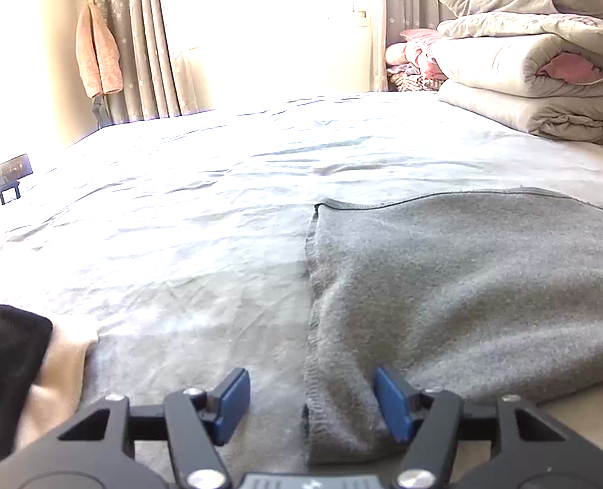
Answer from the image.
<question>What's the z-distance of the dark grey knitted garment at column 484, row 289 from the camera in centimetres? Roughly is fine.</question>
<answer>~19 centimetres.</answer>
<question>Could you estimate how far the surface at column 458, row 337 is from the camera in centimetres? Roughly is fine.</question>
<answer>~17 centimetres.</answer>
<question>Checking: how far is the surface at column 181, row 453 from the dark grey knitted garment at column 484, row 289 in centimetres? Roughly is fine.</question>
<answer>~19 centimetres.</answer>
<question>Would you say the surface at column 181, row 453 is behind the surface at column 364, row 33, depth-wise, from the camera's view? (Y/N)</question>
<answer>N.</answer>
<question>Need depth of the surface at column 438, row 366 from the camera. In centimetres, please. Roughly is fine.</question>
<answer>~15 centimetres.</answer>
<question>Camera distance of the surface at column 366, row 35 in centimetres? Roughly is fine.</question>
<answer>~217 centimetres.</answer>
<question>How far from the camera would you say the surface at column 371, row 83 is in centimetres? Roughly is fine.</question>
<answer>~230 centimetres.</answer>
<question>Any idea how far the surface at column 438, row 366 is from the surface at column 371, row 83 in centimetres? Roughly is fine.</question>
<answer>~249 centimetres.</answer>
